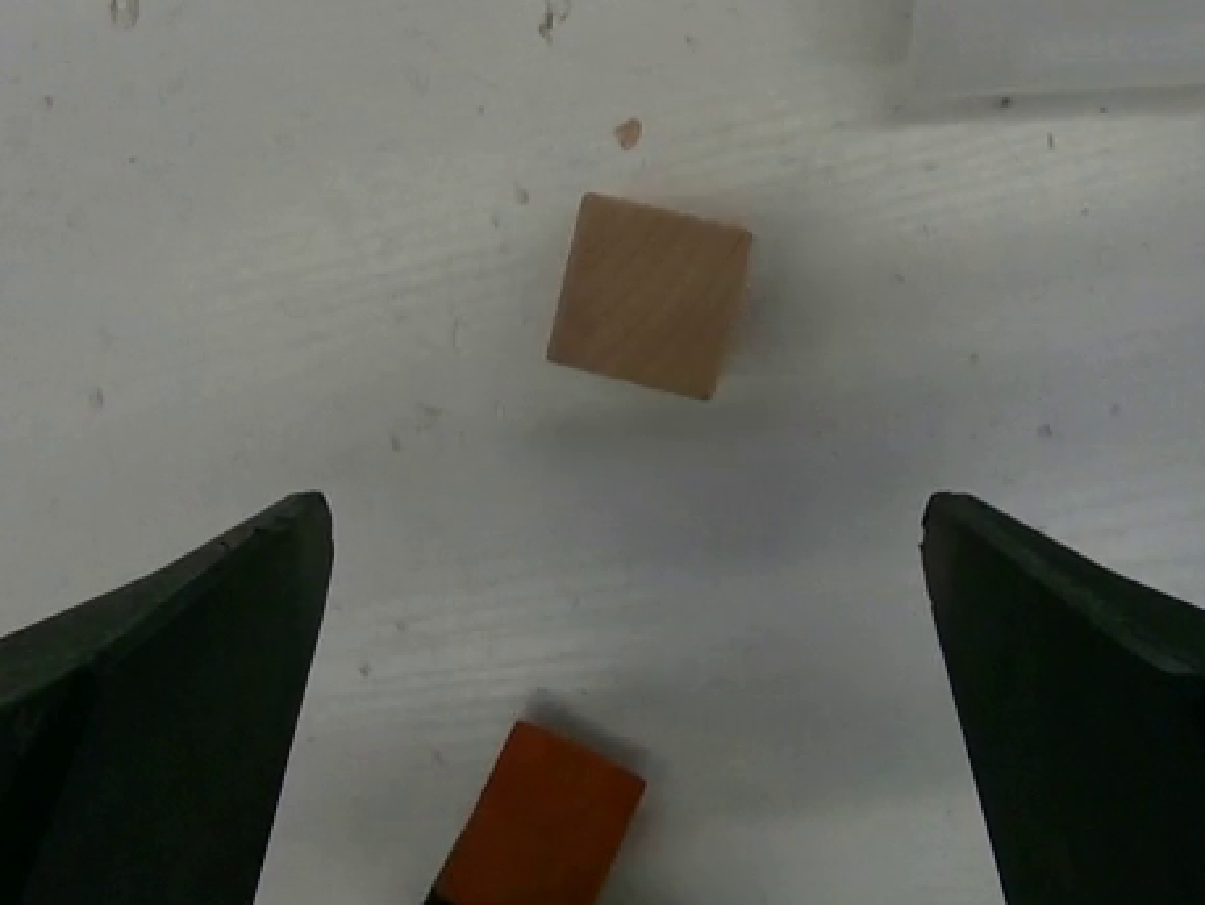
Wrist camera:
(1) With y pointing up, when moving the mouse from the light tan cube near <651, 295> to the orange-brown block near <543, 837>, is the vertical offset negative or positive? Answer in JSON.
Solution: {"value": "negative"}
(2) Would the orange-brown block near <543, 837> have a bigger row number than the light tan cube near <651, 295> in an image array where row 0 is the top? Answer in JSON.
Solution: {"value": "yes"}
